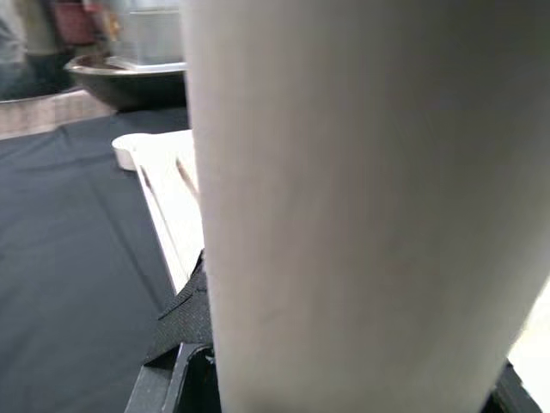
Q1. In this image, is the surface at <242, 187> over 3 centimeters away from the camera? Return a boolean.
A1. True

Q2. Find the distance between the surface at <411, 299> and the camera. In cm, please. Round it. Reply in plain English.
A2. Around 5 centimeters.

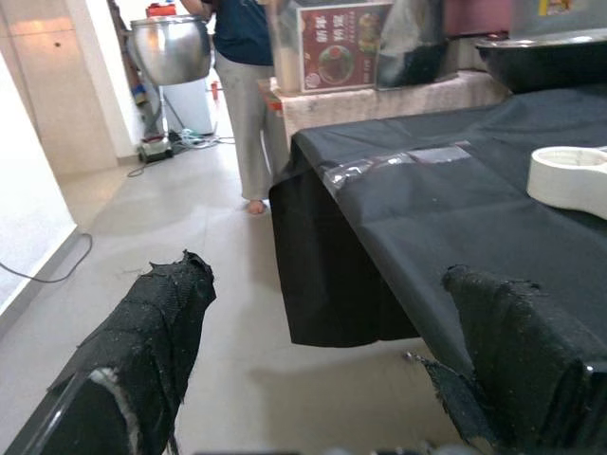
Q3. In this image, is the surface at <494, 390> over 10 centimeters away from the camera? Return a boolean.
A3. False

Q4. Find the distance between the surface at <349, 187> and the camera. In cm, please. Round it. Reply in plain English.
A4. Around 39 centimeters.

